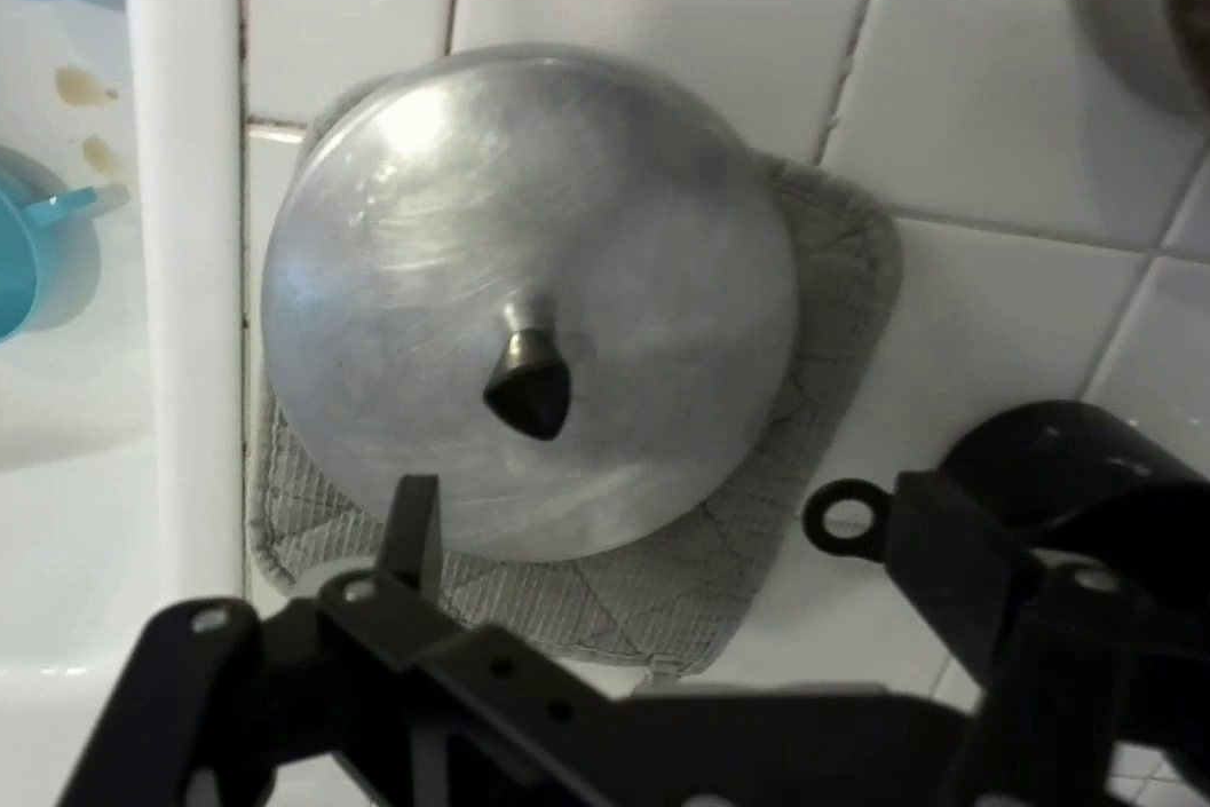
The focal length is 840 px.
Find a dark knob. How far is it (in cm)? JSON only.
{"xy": [530, 387], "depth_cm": 20.0}
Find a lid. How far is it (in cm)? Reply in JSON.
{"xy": [530, 276], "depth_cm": 21.8}
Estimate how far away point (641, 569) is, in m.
0.291
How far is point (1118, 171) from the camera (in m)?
0.244
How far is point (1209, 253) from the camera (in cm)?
25.5
